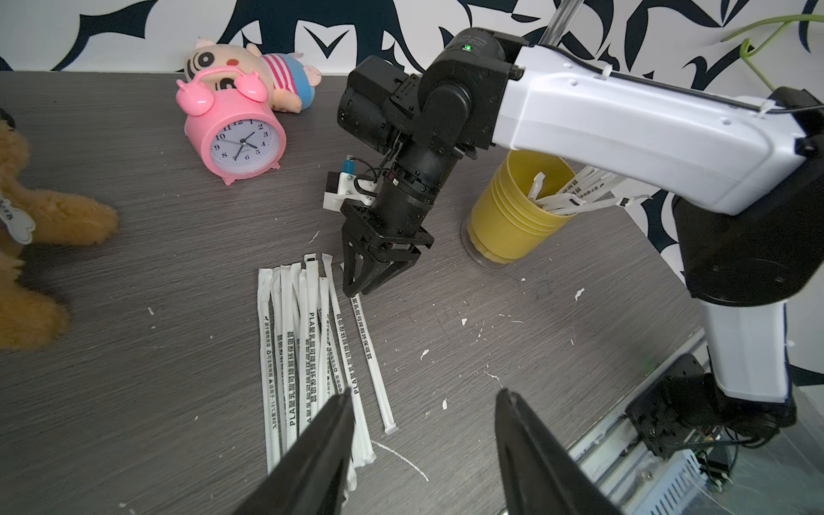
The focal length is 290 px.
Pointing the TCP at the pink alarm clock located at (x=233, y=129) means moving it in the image up.
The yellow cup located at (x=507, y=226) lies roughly 0.32 m from the fingertips.
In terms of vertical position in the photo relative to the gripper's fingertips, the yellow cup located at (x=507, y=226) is further up.
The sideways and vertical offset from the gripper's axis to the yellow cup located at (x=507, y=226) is 0.12 m to the right and 0.06 m down.
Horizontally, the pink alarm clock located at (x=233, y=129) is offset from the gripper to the left.
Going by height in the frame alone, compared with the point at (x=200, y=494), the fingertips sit higher.
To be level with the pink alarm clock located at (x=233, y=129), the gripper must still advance 0.31 m.
